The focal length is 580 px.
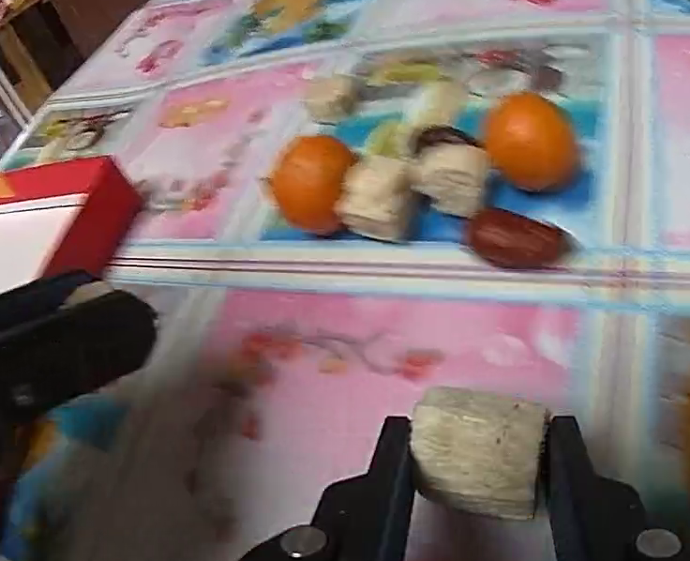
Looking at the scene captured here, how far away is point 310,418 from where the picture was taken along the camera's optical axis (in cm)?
16.0

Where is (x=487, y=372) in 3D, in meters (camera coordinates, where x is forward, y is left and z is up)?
(0.147, -0.037, -0.024)

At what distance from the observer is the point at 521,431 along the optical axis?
10.2 cm

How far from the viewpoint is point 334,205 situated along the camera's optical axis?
18.6 centimetres

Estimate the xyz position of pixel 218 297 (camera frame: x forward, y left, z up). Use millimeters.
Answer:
(207, 46, -6)

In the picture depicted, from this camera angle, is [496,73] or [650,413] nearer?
[650,413]

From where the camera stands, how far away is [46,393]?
11.3cm

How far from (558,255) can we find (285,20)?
282mm

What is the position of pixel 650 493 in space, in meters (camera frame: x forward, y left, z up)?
(0.110, -0.067, -0.049)

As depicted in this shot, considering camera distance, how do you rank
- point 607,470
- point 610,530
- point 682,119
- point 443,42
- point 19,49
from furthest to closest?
point 19,49 > point 443,42 > point 682,119 > point 607,470 > point 610,530

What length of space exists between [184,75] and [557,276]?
0.977 feet

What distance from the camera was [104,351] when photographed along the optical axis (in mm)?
126

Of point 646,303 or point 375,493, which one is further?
point 646,303

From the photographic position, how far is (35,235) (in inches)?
11.40

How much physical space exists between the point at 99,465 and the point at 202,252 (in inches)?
3.61

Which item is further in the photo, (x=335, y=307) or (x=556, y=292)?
(x=335, y=307)

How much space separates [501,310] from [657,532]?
93 millimetres

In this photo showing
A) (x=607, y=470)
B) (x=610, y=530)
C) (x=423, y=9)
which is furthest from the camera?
(x=423, y=9)

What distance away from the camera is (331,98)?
24.3cm

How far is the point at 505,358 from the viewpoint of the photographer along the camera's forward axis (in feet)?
0.485

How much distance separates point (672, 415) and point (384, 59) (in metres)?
0.216

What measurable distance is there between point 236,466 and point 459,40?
0.213m

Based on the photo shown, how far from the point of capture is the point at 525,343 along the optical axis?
148mm
